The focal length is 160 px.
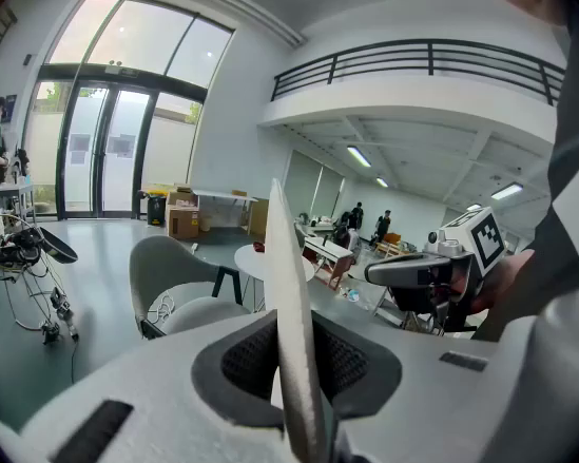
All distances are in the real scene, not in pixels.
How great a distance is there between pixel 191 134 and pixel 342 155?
413.9 cm

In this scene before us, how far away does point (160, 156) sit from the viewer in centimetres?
237.8

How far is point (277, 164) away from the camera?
153.58 inches

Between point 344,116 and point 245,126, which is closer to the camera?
point 344,116

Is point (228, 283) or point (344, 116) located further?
point (344, 116)

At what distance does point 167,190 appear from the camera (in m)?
2.480

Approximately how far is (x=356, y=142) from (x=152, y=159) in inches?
156.67

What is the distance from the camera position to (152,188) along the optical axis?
2.413 meters

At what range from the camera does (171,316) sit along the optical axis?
23.43 inches

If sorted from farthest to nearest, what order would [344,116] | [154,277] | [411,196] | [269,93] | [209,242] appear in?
[411,196], [269,93], [209,242], [344,116], [154,277]

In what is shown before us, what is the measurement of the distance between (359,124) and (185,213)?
318.8cm

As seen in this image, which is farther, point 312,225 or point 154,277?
point 312,225

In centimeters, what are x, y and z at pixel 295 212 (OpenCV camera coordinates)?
(20.4, -61.7, 511.7)

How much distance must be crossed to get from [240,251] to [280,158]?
139.21 inches

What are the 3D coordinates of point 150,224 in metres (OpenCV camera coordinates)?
(-2.545, -0.142, 2.373)

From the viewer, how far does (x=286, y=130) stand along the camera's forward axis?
366.3 centimetres

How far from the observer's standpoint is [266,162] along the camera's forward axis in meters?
3.673

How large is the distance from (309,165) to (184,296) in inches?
183.28

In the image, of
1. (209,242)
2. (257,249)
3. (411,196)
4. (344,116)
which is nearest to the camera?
(257,249)

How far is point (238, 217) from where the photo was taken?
11.264 ft

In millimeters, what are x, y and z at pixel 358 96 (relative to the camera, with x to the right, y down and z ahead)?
(818, -1625, 1487)

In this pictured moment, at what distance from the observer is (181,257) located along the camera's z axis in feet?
2.278

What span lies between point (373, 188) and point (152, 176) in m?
6.912
